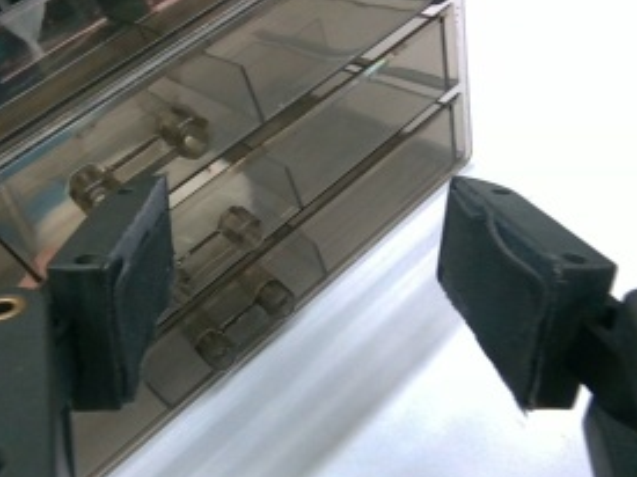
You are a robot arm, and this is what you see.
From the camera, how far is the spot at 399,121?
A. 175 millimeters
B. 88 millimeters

A

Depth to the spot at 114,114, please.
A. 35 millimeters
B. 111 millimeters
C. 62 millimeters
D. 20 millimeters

B

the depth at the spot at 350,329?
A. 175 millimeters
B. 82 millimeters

A

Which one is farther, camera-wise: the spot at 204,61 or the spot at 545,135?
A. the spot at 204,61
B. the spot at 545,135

B

